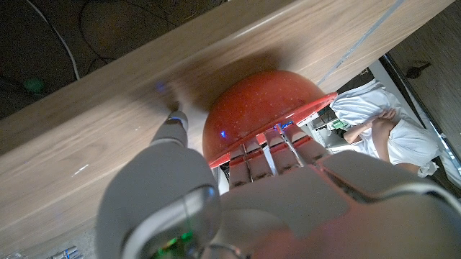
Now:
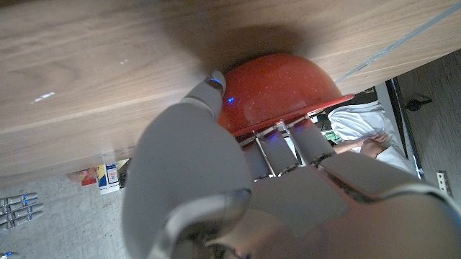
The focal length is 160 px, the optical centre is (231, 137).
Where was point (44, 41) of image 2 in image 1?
[83, 135]
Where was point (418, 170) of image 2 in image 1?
[440, 135]
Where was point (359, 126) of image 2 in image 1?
[363, 108]
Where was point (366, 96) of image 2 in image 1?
[362, 78]
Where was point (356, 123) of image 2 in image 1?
[360, 106]
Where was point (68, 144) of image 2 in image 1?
[96, 200]
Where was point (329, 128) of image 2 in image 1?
[335, 117]
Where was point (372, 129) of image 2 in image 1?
[378, 108]
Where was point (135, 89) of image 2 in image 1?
[147, 143]
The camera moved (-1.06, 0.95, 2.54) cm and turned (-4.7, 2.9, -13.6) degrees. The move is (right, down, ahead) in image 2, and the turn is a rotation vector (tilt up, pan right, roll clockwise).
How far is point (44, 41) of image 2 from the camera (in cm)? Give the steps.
Match in image 1: (83, 135)
Lens distortion: small, but non-square pixels can throw off triangulation
Depth by eye ~ 8.4 cm
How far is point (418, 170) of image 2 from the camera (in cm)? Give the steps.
Match in image 1: (440, 135)
Lens distortion: small
Without the rotation = (440, 135) rotated by (4.7, -2.9, 13.6) degrees = (415, 168)
Shift in x = 415 - 418 = -3 px, too small to triangulate
Depth by eye ~ 150.0 cm
